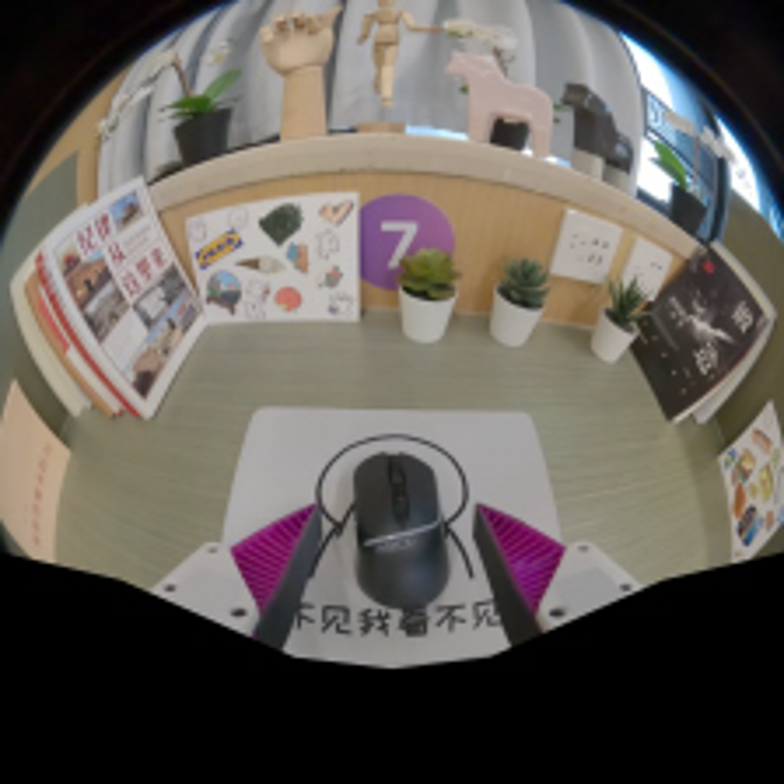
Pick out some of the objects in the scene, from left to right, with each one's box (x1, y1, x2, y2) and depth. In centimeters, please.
- sticker sheet: [186, 192, 360, 322]; 29.9 cm
- white mouse pad: [224, 410, 560, 668]; 23.9 cm
- black computer mouse: [354, 455, 448, 609]; 16.7 cm
- potted succulent plant: [399, 248, 458, 343]; 28.5 cm
- potted succulent plant: [490, 259, 550, 346]; 29.5 cm
- white wall socket: [550, 210, 623, 284]; 27.7 cm
- potted succulent plant: [592, 276, 648, 364]; 29.1 cm

